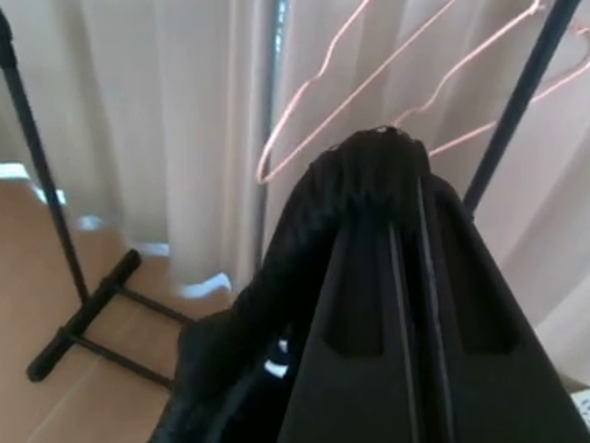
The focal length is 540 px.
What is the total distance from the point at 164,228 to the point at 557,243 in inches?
40.09

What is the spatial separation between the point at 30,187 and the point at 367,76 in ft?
4.30

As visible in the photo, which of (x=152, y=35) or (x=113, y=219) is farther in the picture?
(x=113, y=219)

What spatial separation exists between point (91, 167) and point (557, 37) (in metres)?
1.31

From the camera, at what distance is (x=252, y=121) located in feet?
3.24

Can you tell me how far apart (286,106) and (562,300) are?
1.995ft

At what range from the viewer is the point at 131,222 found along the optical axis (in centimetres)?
153.7

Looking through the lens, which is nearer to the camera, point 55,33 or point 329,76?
point 329,76

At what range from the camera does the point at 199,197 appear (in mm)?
1290

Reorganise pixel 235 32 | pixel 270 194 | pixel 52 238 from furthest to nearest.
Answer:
1. pixel 52 238
2. pixel 270 194
3. pixel 235 32

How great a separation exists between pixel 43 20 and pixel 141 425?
91.8 cm

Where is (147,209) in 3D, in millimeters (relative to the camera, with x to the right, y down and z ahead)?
(-375, -33, 1470)

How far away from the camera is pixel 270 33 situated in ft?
2.78

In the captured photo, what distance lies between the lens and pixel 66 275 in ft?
5.19

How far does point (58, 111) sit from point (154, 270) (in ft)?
1.63

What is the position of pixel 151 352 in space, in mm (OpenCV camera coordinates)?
(-361, 337, 1450)

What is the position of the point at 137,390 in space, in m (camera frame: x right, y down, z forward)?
(-0.376, 0.413, 1.383)

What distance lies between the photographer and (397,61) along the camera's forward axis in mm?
761

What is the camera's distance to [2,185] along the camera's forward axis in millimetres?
1768

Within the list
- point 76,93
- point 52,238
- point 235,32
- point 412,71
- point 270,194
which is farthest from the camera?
point 52,238

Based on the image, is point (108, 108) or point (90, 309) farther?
point (90, 309)

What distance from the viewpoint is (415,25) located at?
2.344 ft

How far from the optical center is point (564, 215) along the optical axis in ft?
2.87
